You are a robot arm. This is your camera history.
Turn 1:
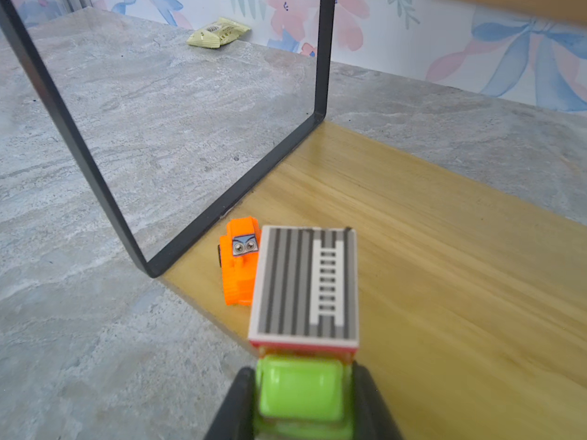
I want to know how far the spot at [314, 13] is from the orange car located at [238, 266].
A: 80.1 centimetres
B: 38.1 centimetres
B
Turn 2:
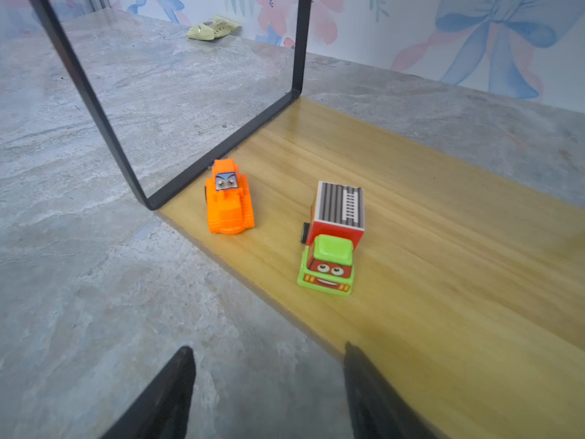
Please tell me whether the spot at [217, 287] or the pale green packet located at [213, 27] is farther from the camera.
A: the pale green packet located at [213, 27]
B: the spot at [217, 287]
A
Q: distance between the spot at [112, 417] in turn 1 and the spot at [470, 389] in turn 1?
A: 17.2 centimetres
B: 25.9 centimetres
A
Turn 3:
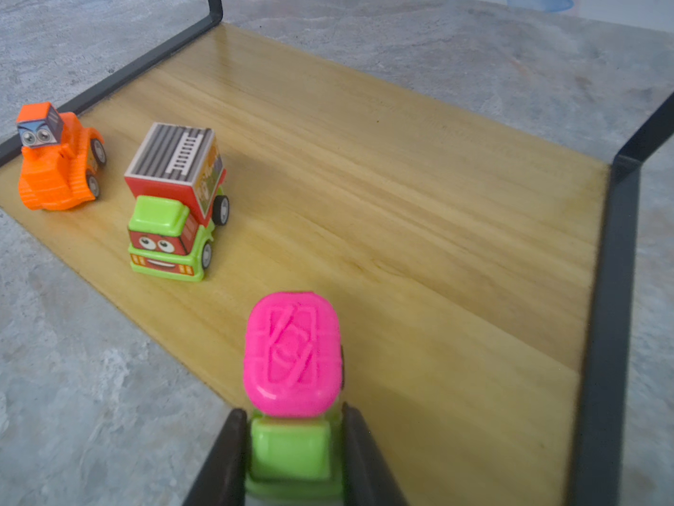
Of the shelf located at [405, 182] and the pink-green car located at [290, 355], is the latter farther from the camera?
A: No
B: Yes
A
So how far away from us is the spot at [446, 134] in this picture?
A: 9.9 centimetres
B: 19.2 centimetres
B
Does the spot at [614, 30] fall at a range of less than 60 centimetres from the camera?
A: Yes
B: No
A
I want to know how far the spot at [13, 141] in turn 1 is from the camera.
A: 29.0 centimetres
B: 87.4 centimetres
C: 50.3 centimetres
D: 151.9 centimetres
A
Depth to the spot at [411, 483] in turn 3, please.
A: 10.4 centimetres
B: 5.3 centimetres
A
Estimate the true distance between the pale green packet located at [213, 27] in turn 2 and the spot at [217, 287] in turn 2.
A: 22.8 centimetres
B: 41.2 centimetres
B
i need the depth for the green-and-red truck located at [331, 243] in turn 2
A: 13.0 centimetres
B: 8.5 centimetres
A
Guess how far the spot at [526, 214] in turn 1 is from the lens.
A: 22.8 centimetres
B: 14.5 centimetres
A
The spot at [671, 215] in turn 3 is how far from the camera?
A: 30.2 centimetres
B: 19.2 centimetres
B
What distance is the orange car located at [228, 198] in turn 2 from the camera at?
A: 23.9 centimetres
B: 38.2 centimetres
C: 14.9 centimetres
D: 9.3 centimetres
C
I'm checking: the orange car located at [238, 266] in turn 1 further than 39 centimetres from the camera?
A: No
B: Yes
A
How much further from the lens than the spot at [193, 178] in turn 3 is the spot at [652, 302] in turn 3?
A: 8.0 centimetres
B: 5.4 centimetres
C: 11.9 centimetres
B
